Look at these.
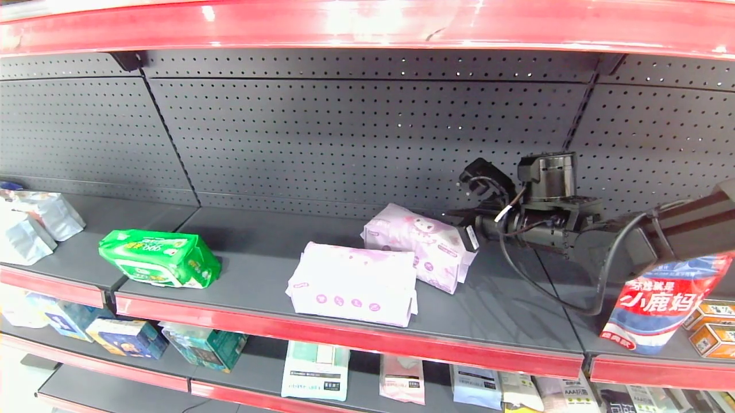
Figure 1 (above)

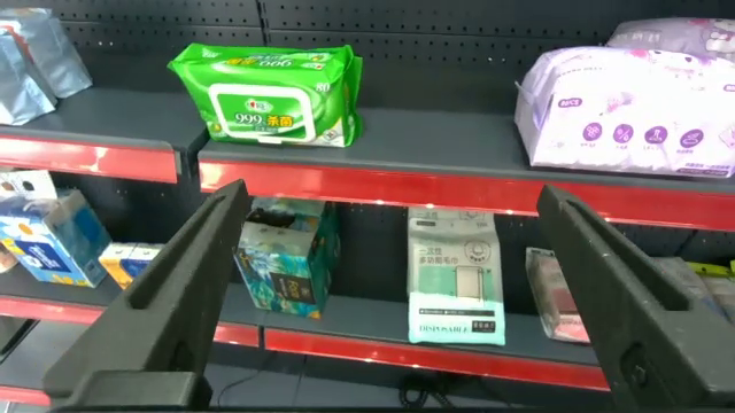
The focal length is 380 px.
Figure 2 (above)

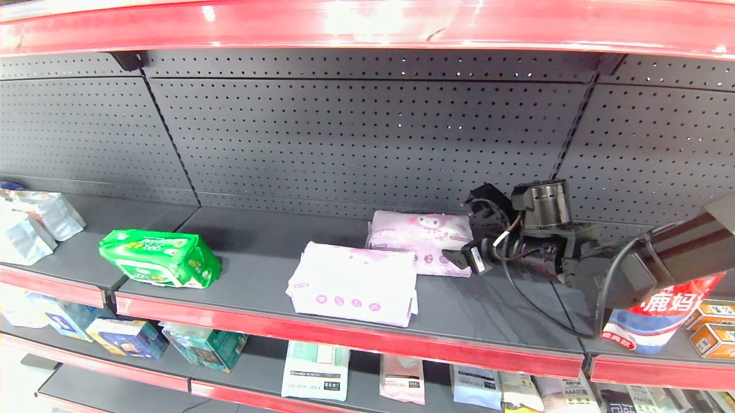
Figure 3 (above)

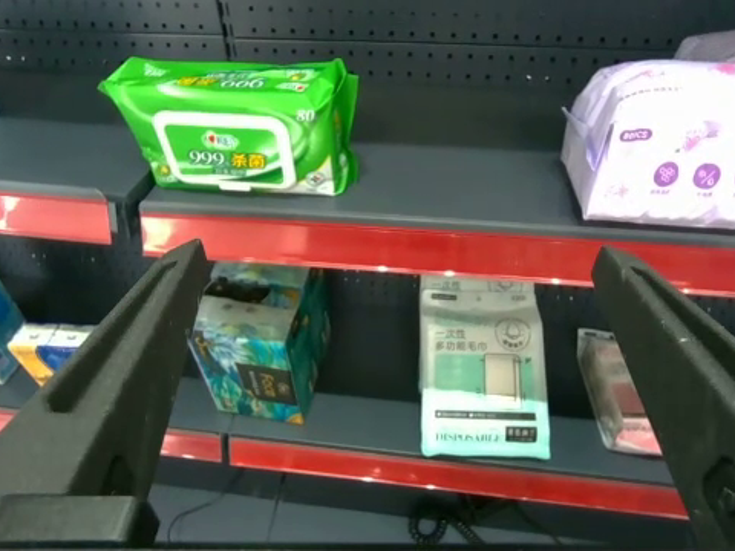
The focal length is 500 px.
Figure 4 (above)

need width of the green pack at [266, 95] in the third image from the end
107 millimeters
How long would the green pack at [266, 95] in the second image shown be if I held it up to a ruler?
185 millimeters
